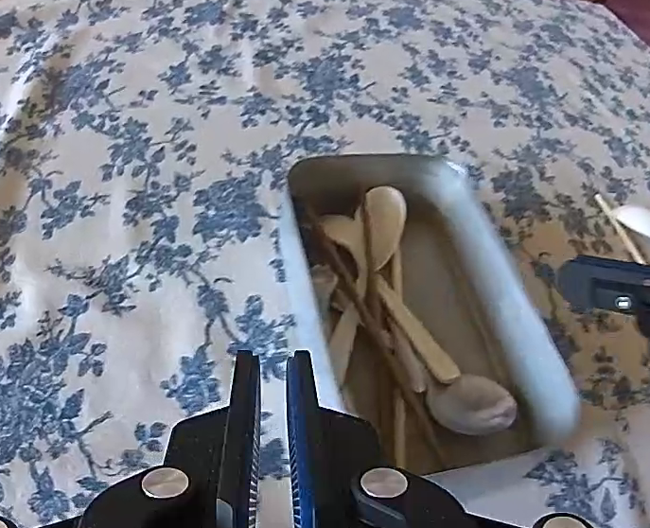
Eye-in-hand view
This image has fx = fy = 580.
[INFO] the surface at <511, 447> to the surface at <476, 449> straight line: 2.2 centimetres.
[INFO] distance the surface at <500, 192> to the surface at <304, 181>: 17.8 centimetres.
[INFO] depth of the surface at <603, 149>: 52.8 centimetres.
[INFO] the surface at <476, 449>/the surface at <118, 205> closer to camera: The surface at <476, 449>.
